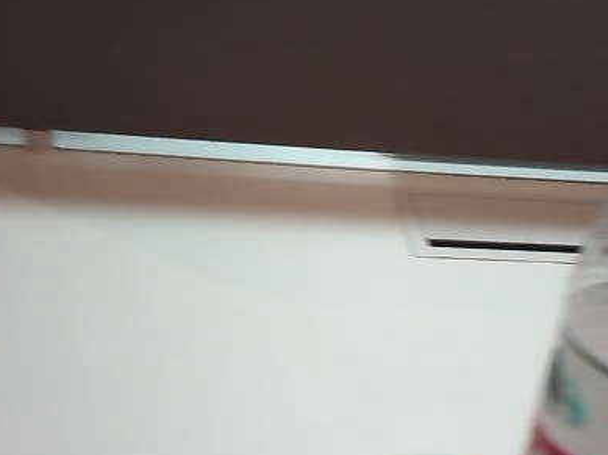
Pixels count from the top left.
the spot at pixel (111, 193)-the spot at pixel (227, 371) closer to camera:
spot at pixel (227, 371)
camera depth of the spot at pixel (13, 77) (cm):
60.4
the spot at pixel (83, 141) distance from viewpoint (cm):
64.5
proximity winner the spot at pixel (63, 410) vs the spot at pixel (480, 49):
spot at pixel (63, 410)
